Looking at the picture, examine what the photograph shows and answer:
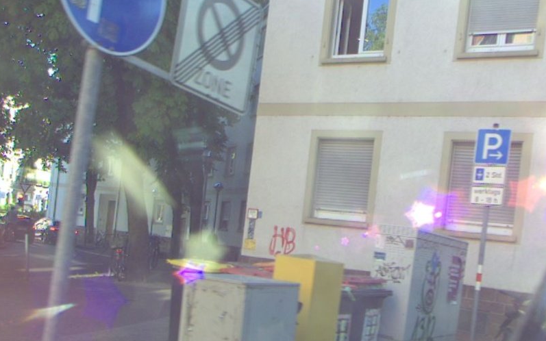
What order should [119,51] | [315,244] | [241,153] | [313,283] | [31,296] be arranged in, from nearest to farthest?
[119,51] < [313,283] < [31,296] < [315,244] < [241,153]

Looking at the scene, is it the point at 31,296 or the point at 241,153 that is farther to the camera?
the point at 241,153

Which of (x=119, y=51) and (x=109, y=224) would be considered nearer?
(x=119, y=51)

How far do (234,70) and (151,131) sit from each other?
32.7 feet

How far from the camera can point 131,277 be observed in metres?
16.7

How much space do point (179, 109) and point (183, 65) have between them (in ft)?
34.1

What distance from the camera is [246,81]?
3838 mm

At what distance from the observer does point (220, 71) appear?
12.2 ft

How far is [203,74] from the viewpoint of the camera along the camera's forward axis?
360cm

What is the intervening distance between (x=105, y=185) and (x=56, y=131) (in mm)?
6788

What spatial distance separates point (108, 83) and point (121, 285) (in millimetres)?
4774

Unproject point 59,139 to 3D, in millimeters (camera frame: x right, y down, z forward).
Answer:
(-14412, -1957, 46598)

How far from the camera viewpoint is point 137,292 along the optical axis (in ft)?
46.6

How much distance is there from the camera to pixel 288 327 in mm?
4789

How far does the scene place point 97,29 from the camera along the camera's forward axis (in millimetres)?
2923

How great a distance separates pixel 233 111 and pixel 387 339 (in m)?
4.44

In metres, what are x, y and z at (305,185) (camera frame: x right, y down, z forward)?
(0.65, 0.29, 13.45)

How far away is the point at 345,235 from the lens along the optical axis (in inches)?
506

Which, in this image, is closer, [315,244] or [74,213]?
[315,244]

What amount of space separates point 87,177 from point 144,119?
34.3m

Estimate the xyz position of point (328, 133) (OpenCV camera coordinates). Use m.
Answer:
(1.09, -0.68, 13.35)

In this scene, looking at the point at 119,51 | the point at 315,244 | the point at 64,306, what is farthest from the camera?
the point at 315,244

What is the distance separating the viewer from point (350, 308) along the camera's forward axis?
6.47 metres
